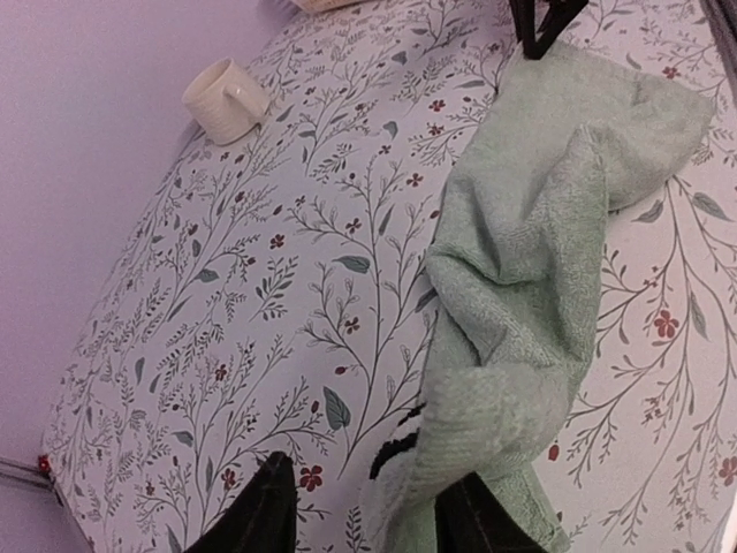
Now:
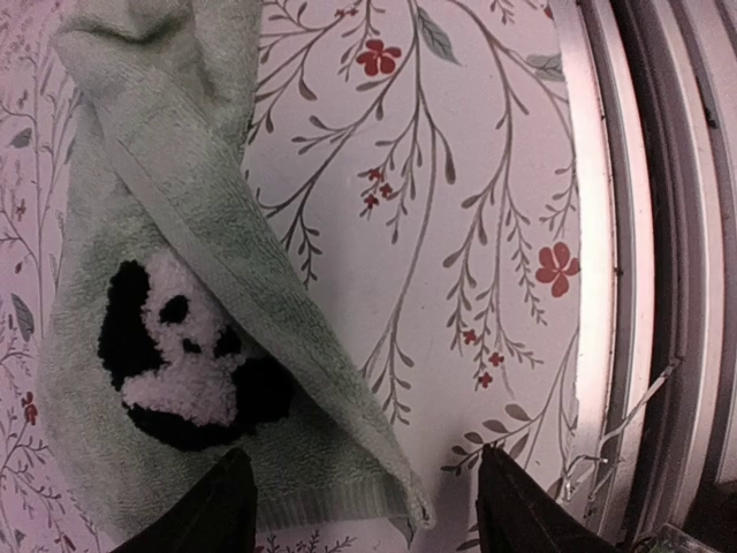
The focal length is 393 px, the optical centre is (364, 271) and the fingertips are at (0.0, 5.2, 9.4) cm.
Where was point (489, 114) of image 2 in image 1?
[717, 376]
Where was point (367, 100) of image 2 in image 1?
[657, 353]
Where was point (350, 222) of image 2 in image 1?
[635, 426]
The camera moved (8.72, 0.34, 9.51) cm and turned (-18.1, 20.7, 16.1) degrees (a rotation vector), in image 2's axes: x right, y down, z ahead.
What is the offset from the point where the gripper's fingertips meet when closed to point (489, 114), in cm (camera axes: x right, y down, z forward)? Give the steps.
Same point in image 1: (717, 376)
Lens distortion: too large to triangulate
Estimated depth ~ 11.5 cm
Right of the camera ~ 4.0 cm
Down from the camera ~ -5.0 cm
From the fingertips = (right, down, depth) - fingertips = (4.0, -5.0, 11.5) - (0.0, 5.2, 9.4) = (4.0, -10.2, 2.1) cm
Between the fingers? no
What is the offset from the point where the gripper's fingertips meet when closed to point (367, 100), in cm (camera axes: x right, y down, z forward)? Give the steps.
Same point in image 1: (657, 353)
Lens distortion: too large to triangulate
Estimated depth ~ 12.4 cm
Right of the camera ~ 0.1 cm
Down from the camera ~ -5.7 cm
From the fingertips = (right, down, depth) - fingertips = (0.1, -5.7, 12.4) - (0.0, 5.2, 9.4) = (0.1, -10.9, 3.0) cm
Between the fingers? no
